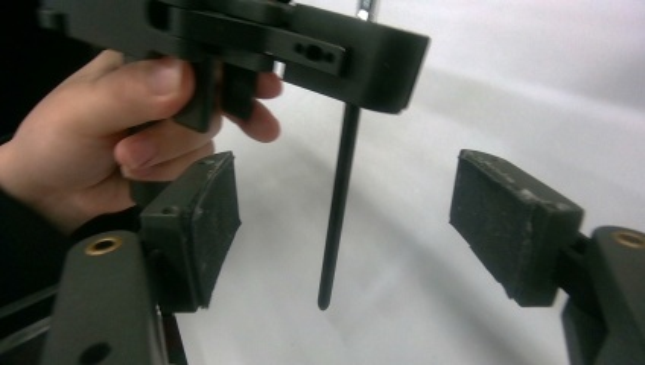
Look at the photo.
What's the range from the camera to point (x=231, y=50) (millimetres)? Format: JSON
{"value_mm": 108}
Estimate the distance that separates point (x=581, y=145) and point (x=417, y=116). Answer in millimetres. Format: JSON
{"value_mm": 91}
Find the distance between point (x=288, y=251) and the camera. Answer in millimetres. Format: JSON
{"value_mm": 215}
